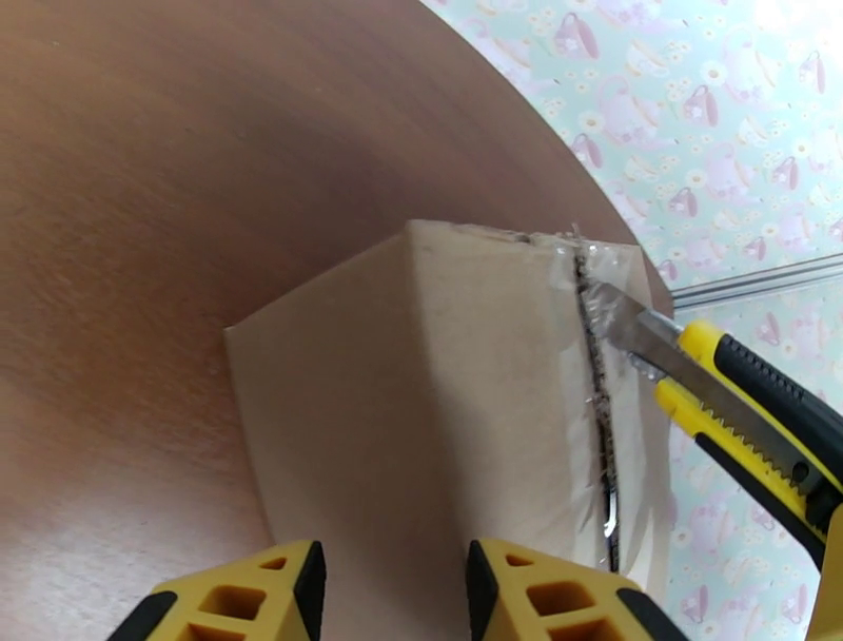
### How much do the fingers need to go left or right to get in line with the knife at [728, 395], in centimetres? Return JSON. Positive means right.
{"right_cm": 8.2}

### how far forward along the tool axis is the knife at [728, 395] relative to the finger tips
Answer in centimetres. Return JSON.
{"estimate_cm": 1.3}

